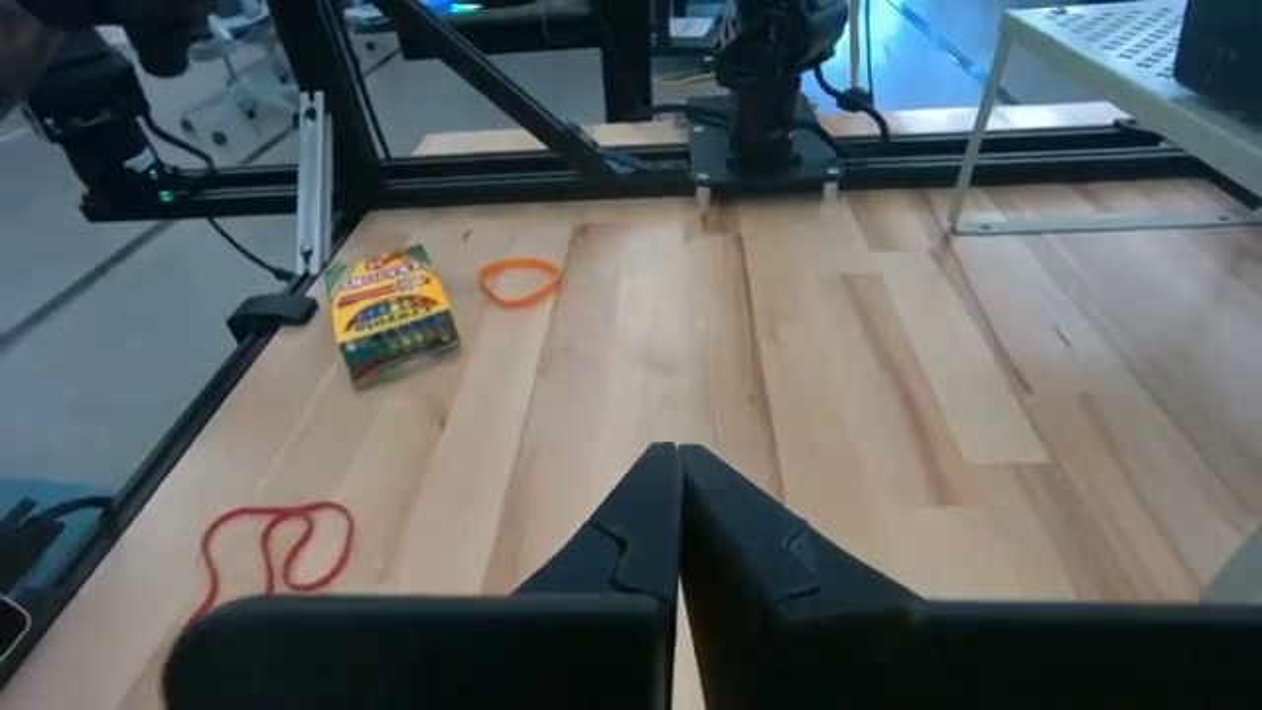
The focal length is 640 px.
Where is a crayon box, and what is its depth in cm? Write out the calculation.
Position in the image: (387, 296)
Endpoints: (334, 327), (447, 298)
Span in the image = sqrt((447 - 334)^2 + (327 - 298)^2) = 117 px
Actual span: about 7.2 cm
Distance = focal length * actual span / span in the image = 640 * 7.2 / 117 = 39.4 cm
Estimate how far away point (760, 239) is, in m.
0.499
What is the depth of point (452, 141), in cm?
69.5
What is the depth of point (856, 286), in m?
0.441
